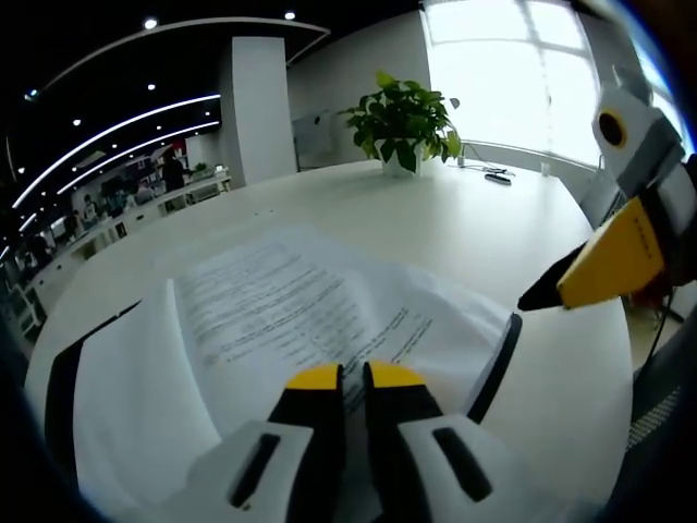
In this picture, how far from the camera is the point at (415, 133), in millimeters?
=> 527
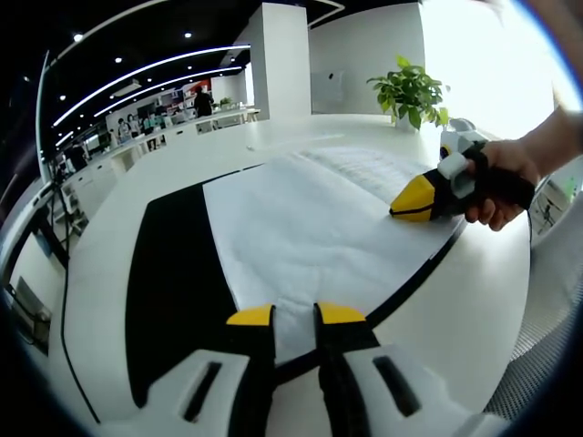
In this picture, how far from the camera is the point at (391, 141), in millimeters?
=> 497
